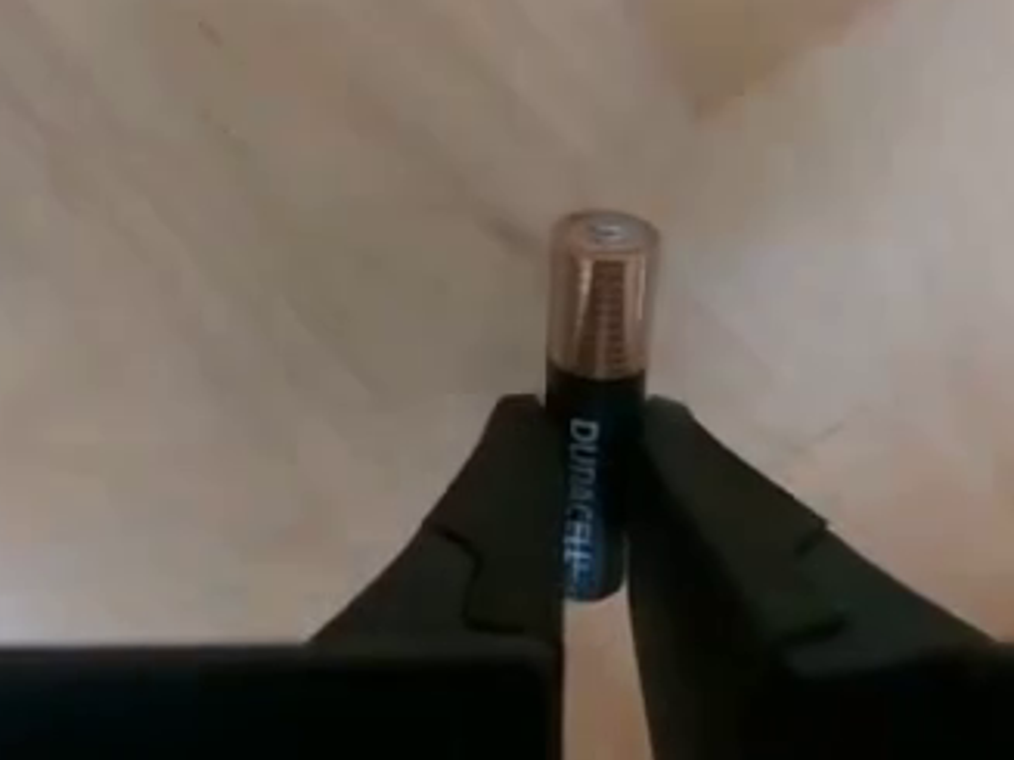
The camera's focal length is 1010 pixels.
Question: Can u tell how long the black-and-copper battery located at column 603, row 240 is
Answer: 37 mm

